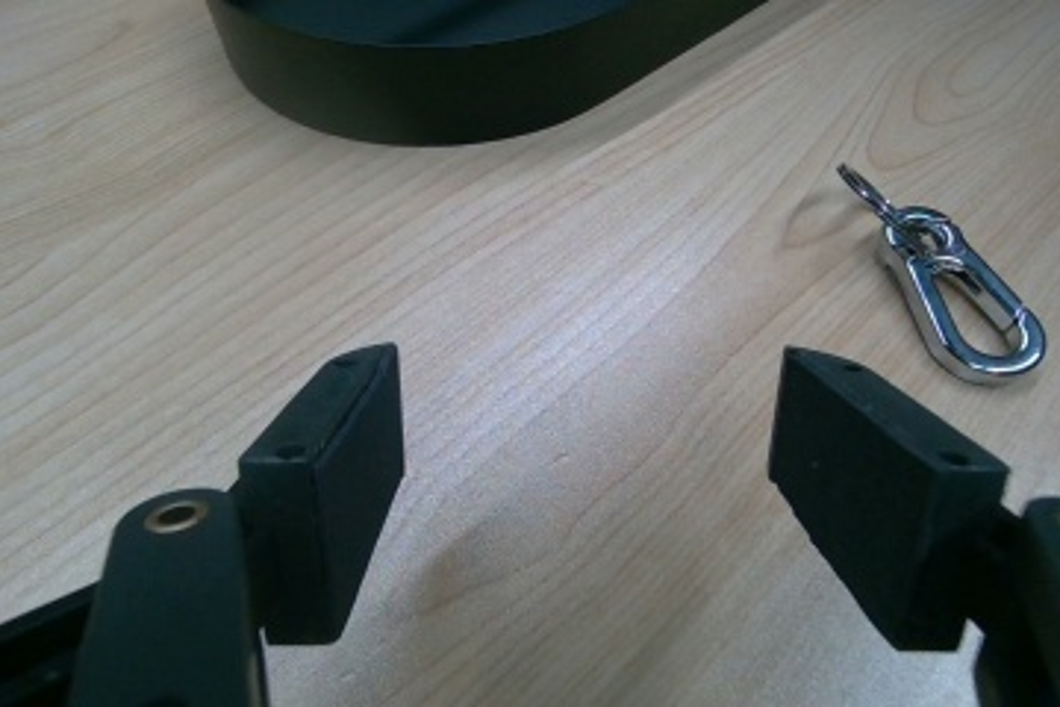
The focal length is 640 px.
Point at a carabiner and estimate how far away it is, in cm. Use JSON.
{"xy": [928, 254], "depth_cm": 15.3}
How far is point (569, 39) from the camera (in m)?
0.174
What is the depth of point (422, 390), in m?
0.140
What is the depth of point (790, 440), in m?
0.094
